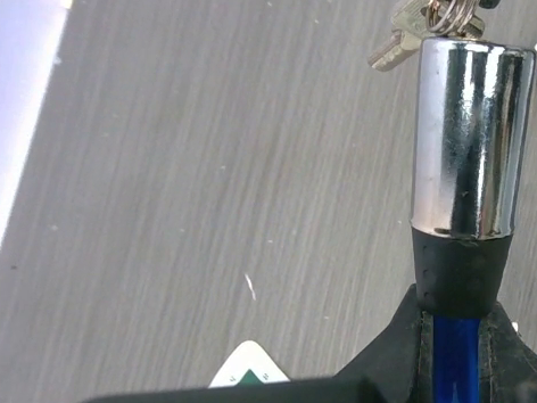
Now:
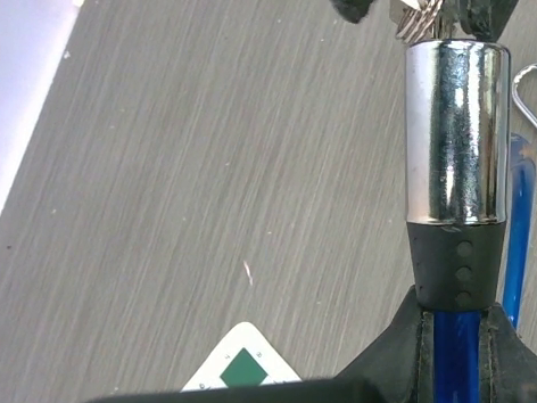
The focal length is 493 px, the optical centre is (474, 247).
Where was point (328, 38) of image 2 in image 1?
[322, 18]
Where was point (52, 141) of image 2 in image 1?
[49, 154]
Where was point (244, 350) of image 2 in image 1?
[249, 371]
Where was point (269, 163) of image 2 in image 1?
[266, 164]
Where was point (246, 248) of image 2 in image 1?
[247, 259]
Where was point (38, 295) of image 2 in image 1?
[43, 317]
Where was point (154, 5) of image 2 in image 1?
out of view
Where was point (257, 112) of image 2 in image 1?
[251, 107]
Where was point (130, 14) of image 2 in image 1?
[117, 11]
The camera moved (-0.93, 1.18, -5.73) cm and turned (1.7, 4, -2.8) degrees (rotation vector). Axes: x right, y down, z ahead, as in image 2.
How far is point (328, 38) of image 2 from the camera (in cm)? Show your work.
Match in image 1: (322, 18)
Lens distortion: small
Without the rotation = (322, 18) rotated by (-1.7, -4, 2.8) degrees = (297, 22)
Parallax in x = 297 - 328 = -31 px
Pixels from centre = 297 - 474 = -177 px
Depth = (focal length × move right - pixels from centre × move ahead) / parallax = (493 × (-0.93) - (-177) × (-5.73)) / (-31) = (-458.49 - 1014.21) / (-31) = -1472.7 / (-31) = 47.5 cm
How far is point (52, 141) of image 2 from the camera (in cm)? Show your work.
Match in image 1: (49, 154)
Lens distortion: too large to triangulate
Depth ≈ 53.9 cm
